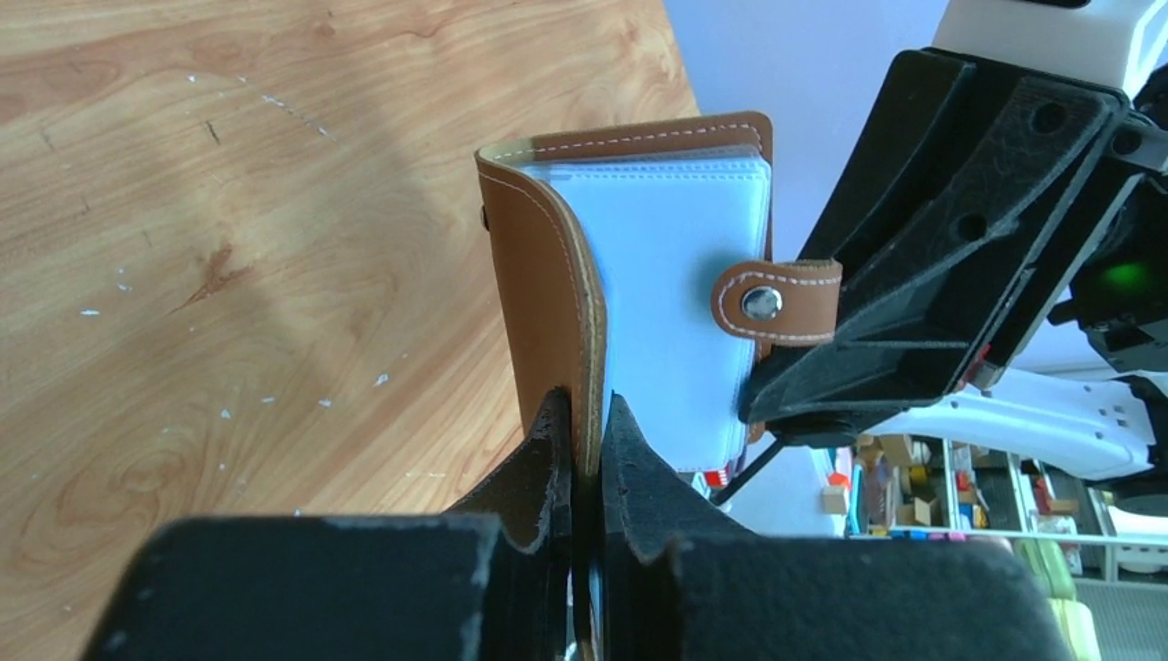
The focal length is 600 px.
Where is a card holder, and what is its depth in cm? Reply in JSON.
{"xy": [626, 207], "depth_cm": 14.1}
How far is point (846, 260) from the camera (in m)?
0.18
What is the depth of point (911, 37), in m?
0.54
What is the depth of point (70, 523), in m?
0.15
